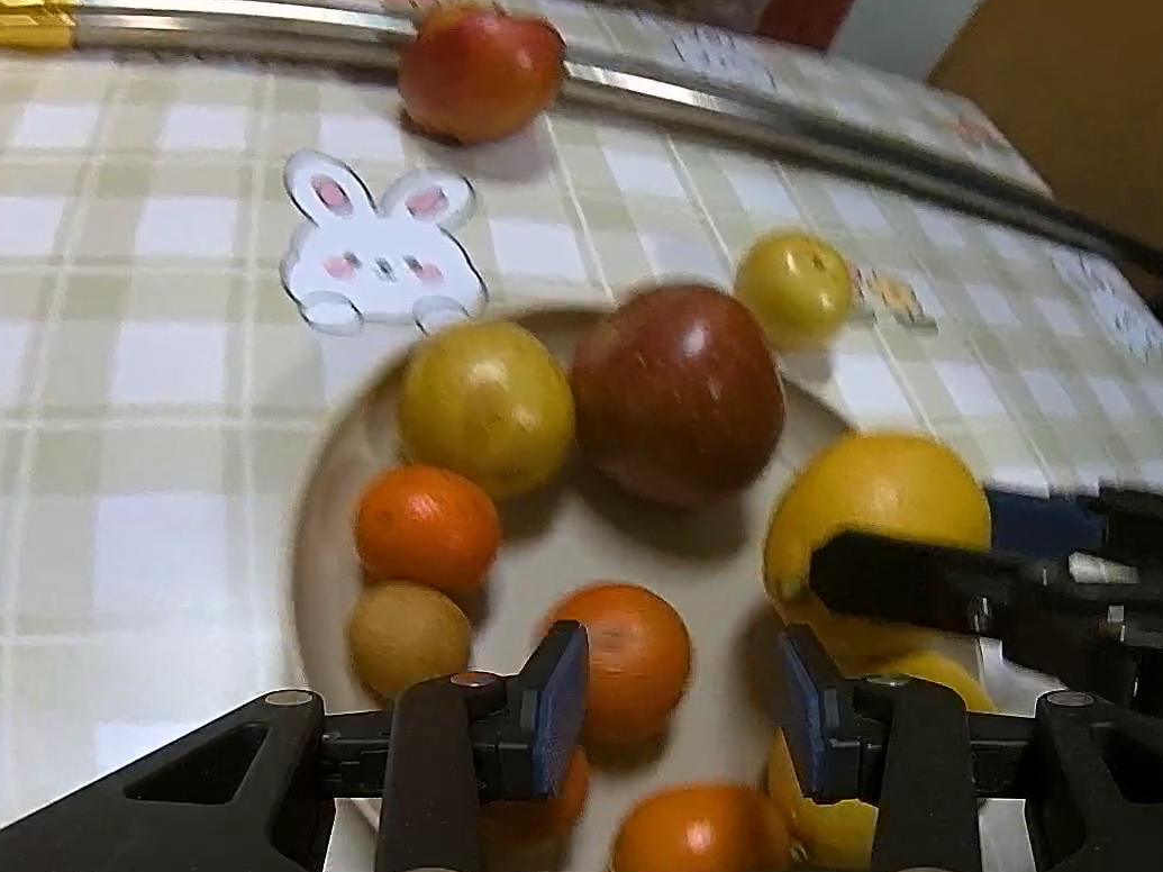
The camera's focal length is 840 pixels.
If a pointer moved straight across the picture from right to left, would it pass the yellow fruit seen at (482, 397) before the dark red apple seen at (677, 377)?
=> no
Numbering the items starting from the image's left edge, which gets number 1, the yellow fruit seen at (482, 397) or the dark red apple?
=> the yellow fruit
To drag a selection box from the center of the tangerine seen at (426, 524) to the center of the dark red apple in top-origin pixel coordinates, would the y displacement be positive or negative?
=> negative
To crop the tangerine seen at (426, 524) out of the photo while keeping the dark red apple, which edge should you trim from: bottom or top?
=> bottom
